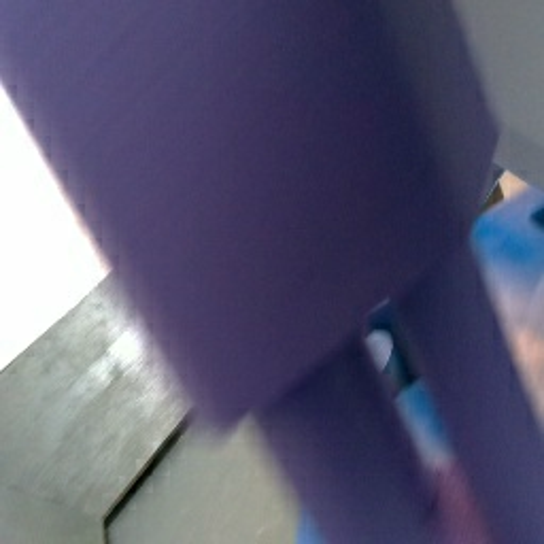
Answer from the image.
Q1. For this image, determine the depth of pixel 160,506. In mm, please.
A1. 274 millimetres

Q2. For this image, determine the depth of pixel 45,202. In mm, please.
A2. 499 millimetres

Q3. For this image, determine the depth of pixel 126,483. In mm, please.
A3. 314 millimetres

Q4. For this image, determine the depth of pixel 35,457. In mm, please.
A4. 331 millimetres

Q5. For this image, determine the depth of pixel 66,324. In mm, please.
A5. 410 millimetres

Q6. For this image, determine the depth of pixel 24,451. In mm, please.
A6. 335 millimetres

